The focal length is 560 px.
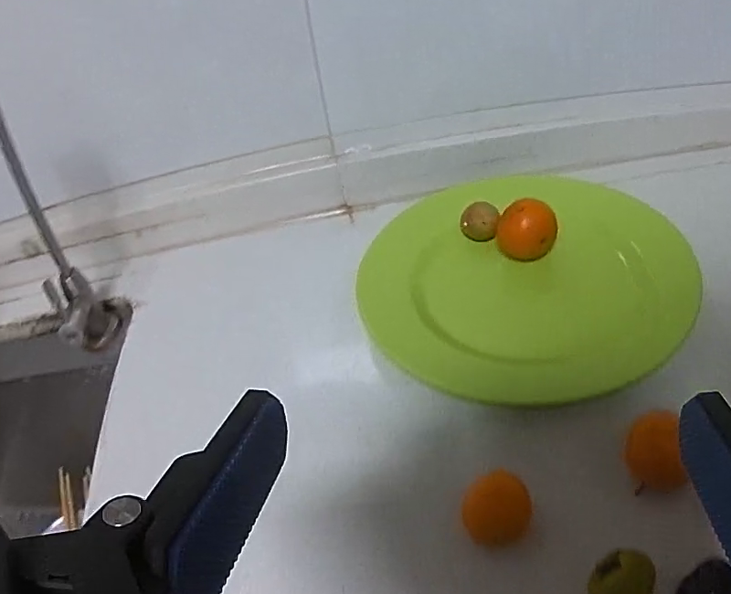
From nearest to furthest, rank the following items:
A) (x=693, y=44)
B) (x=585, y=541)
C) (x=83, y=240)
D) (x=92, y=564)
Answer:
1. (x=92, y=564)
2. (x=585, y=541)
3. (x=693, y=44)
4. (x=83, y=240)

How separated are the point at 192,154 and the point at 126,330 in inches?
5.88

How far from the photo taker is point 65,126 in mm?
409

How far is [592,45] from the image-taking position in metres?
0.40

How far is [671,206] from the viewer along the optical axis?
392 mm

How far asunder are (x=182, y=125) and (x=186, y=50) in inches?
2.44

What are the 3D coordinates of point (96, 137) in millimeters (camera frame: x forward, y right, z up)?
(419, -230, 124)

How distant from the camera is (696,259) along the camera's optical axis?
342 mm

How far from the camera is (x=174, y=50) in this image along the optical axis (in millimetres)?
380

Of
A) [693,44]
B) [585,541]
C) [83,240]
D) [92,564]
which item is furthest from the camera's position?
[83,240]

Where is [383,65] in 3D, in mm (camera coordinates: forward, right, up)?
(402, 9, 175)

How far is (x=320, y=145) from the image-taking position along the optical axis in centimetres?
44.3

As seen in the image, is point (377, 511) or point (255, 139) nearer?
point (377, 511)

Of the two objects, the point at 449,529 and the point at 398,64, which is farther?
the point at 398,64

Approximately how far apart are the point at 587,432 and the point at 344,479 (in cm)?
12.6

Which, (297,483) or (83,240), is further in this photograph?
(83,240)

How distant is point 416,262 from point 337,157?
0.421 feet

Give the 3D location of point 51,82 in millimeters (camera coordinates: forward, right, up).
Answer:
(383, -265, 161)

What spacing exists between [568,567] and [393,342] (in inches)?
6.14

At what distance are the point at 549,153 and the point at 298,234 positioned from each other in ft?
0.73

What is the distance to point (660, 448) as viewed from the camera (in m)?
0.21

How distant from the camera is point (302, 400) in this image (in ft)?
1.06

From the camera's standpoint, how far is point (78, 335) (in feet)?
1.26
